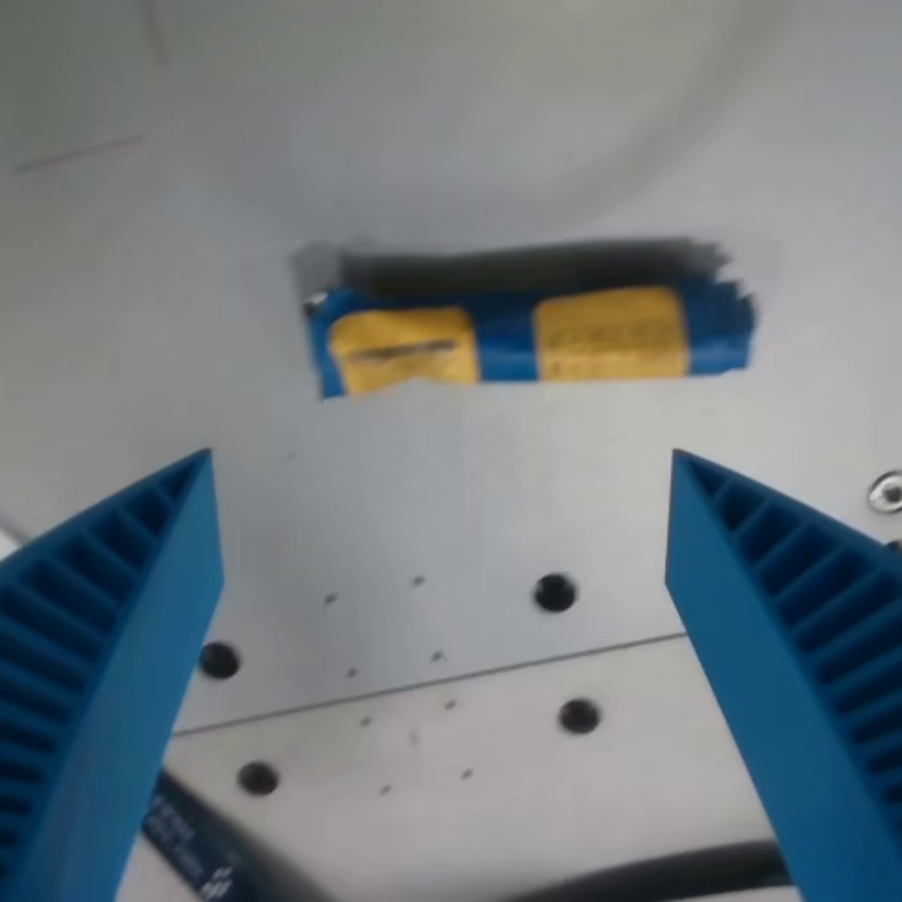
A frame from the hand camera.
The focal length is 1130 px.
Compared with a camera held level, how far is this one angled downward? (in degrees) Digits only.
67
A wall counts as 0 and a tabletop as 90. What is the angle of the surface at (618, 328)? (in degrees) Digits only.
61
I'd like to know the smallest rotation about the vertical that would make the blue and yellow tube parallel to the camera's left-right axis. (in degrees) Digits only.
5
